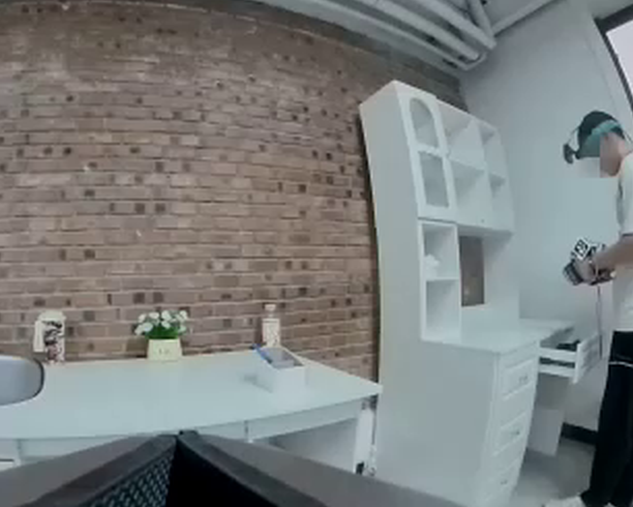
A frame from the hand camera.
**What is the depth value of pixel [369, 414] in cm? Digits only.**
157

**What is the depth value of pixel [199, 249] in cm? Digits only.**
116

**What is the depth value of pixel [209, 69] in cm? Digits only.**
128

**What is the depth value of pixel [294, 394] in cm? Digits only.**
73

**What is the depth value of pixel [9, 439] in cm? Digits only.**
31

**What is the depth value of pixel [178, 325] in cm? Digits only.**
99

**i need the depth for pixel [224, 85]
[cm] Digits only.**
131

